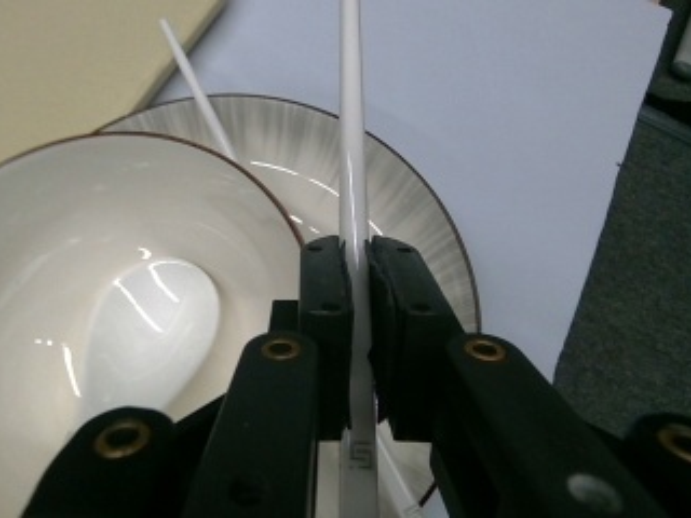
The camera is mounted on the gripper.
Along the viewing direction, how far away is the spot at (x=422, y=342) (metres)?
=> Depth: 0.079 m.
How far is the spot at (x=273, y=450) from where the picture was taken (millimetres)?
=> That's 54 mm.
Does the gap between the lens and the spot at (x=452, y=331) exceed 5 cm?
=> yep
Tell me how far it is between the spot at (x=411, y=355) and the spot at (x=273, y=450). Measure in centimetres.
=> It's about 3.3 cm.
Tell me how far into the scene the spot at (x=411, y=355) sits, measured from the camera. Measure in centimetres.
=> Somewhere near 8.0 cm.
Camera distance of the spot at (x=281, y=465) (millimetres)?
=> Maybe 52 mm.
